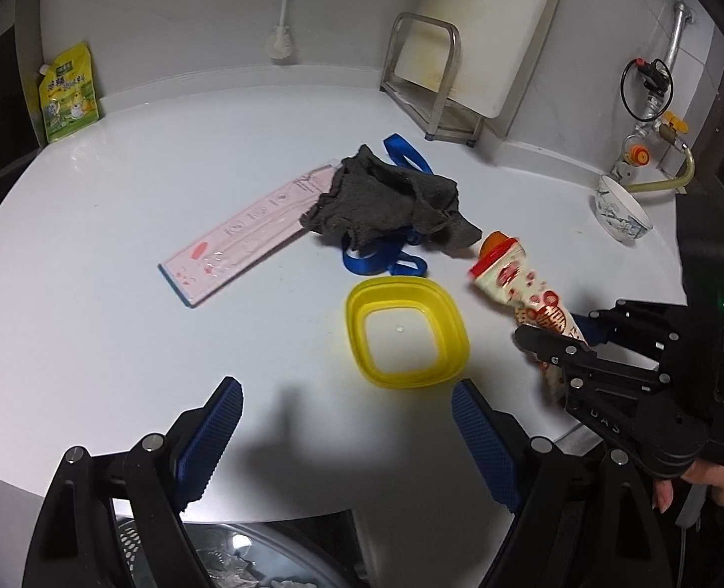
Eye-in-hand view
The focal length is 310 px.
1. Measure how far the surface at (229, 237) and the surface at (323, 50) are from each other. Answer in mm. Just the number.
430
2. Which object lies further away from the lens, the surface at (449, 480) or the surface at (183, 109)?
surface at (183, 109)
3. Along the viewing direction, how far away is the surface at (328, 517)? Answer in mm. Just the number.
122
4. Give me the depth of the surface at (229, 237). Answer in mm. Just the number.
211
